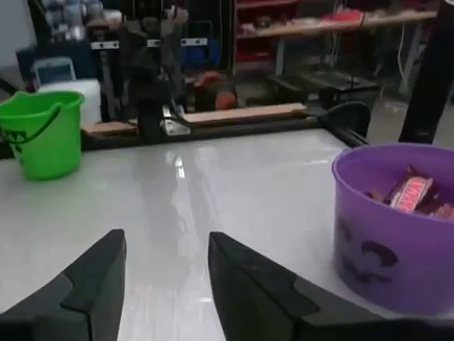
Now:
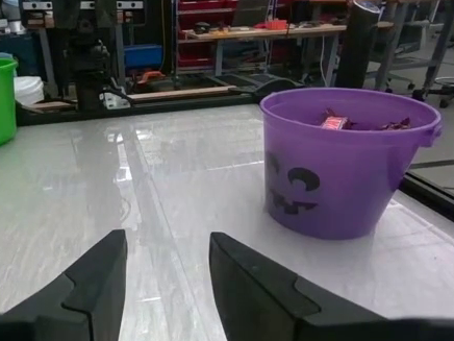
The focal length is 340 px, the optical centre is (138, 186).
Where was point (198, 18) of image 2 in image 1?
[258, 10]
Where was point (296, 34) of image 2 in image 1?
[369, 26]
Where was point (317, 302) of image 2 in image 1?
on the gripper
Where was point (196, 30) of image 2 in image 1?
[256, 26]
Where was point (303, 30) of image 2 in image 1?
[379, 21]
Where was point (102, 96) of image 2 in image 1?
[162, 123]
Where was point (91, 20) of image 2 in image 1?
[155, 58]
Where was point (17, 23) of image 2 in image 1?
[76, 28]
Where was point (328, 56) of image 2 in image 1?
[408, 46]
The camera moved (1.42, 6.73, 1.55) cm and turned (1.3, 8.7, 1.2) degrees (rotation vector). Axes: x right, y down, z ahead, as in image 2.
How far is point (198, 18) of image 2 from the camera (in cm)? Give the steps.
In image 1: (258, 10)
Lens distortion: small
Corrected for the turn = (258, 10) rotated by (-1.3, -8.7, -1.2) degrees = (198, 25)
Shift in y = 25 − 18 = 7 px, too small to triangulate
Depth ≈ 344.9 cm
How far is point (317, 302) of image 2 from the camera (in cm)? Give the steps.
In image 1: it moves with the camera, so can't triangulate
Depth ≈ 6.2 cm
